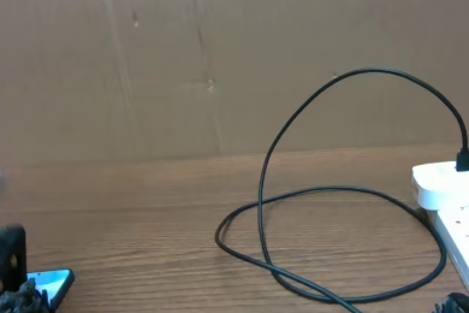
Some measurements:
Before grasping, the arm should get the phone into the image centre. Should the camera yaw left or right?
left
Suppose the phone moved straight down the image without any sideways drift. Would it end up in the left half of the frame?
yes
